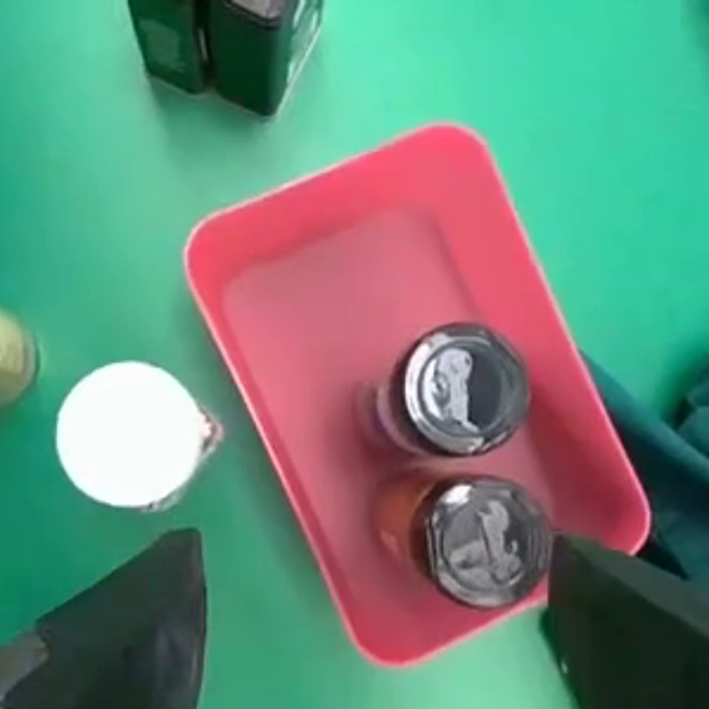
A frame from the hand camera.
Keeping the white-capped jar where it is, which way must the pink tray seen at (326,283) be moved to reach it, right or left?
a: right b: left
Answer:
b
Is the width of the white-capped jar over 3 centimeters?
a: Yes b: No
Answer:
a
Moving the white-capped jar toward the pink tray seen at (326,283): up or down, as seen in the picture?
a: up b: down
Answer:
a
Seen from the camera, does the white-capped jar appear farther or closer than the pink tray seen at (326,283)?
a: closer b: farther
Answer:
a
